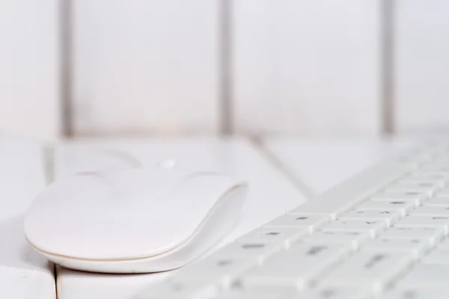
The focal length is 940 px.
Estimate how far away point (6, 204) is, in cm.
37.0
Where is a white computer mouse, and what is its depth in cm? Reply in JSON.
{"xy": [133, 218], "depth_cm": 29.6}
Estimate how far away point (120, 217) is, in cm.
29.8
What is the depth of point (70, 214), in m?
0.301
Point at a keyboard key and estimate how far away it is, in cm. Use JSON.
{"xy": [355, 189], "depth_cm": 32.9}
